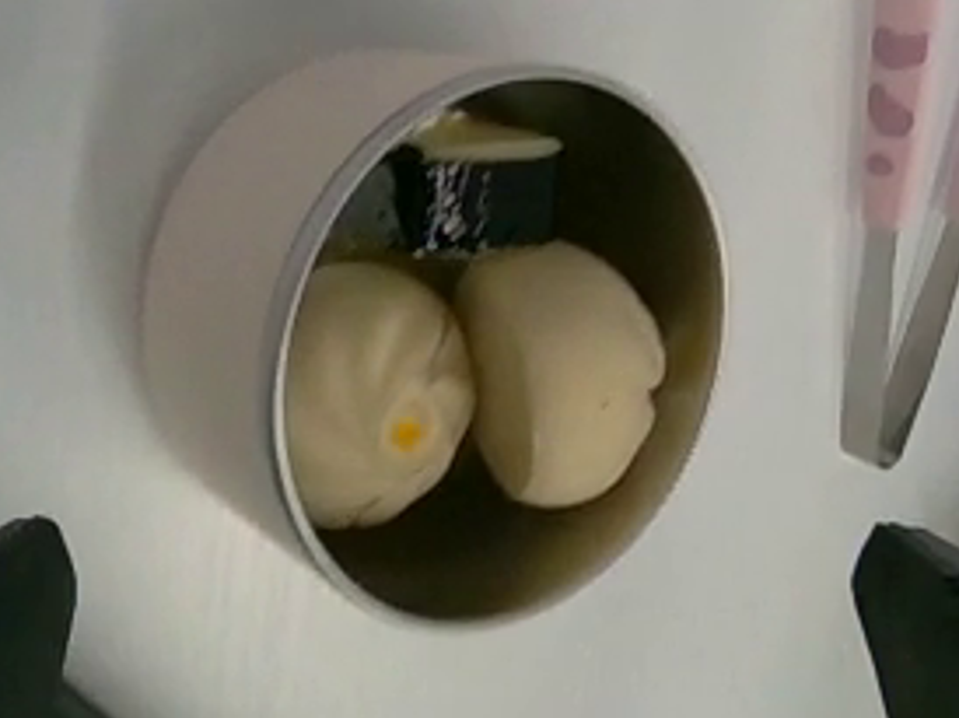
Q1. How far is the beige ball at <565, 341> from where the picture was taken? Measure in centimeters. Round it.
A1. 28 cm

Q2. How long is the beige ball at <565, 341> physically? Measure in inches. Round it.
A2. 2 in

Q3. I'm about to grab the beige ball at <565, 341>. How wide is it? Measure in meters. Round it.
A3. 0.04 m

